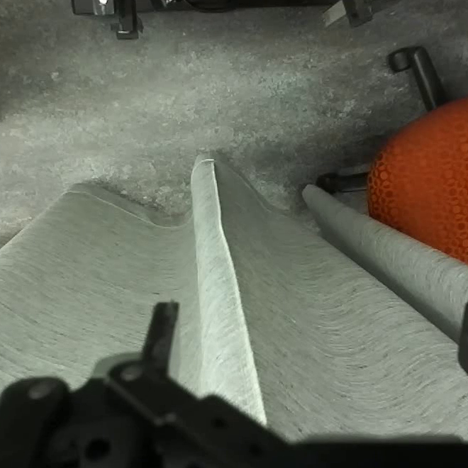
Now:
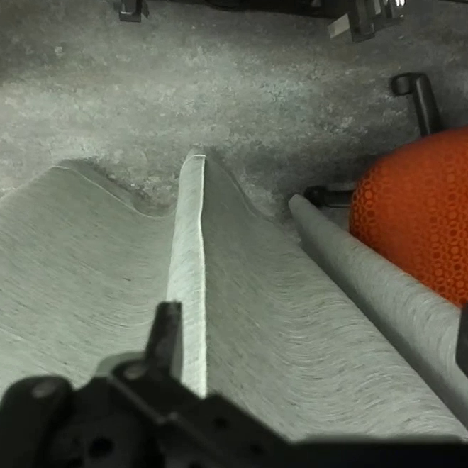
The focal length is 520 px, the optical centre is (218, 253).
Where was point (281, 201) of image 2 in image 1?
[294, 193]
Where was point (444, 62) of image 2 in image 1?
[440, 32]
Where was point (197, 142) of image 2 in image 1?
[203, 146]
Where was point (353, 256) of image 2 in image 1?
[377, 239]
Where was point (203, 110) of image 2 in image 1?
[204, 114]
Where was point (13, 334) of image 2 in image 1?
[55, 362]
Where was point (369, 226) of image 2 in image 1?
[388, 207]
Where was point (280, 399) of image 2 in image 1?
[329, 393]
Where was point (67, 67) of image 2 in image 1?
[66, 90]
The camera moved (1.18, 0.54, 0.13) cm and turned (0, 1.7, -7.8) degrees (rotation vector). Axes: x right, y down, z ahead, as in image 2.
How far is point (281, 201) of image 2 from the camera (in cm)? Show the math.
In image 1: (294, 193)
Lens distortion: small
Corrected for the turn = (294, 193) rotated by (0, -1.7, 7.8) degrees = (286, 203)
Disparity in x = 286 - 281 = 5 px, too small to triangulate
Depth by eye ~ 142.5 cm
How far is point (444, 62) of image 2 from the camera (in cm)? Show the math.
In image 1: (440, 32)
Lens distortion: small
Corrected for the turn = (440, 32) rotated by (0, -1.7, 7.8) degrees = (449, 66)
Disparity in x = 449 - 444 = 5 px, too small to triangulate
Depth by eye ~ 131.8 cm
